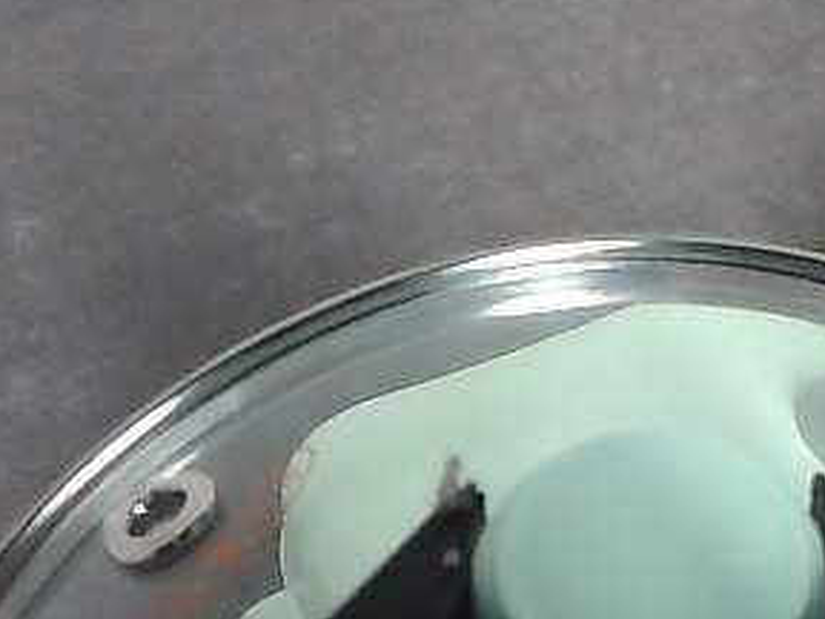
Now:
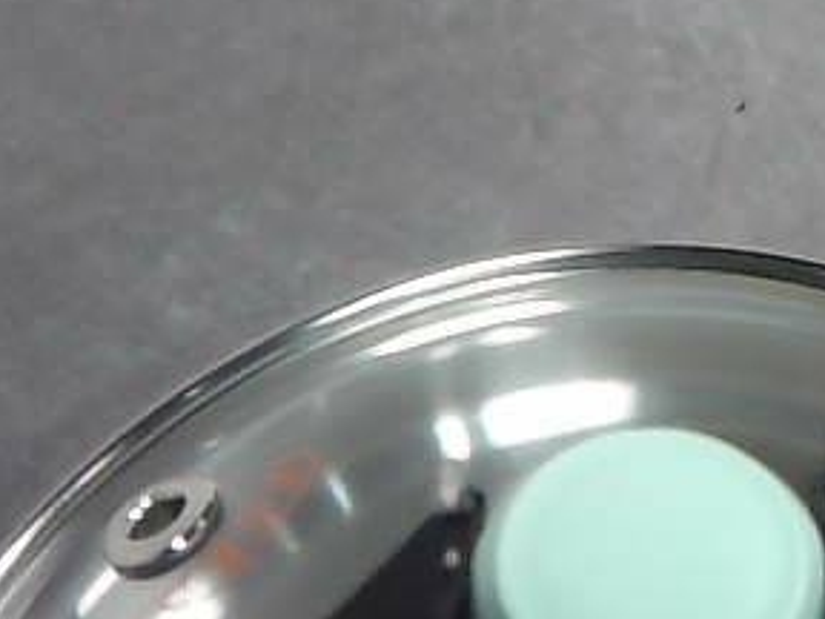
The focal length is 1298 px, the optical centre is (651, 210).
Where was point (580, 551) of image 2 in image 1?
moved
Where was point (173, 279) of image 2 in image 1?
out of view
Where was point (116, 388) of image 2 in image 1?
out of view
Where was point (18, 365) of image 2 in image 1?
out of view
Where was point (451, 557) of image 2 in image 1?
on the gripper
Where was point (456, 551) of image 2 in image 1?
on the gripper
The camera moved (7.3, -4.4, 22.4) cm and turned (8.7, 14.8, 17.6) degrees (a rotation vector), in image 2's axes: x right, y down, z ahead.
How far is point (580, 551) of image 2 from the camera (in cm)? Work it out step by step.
Match in image 1: it moved, so can't triangulate
Estimated depth ~ 10.7 cm
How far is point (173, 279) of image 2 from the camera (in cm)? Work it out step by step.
Match in image 1: out of view, so can't triangulate
Estimated depth ~ 41.1 cm
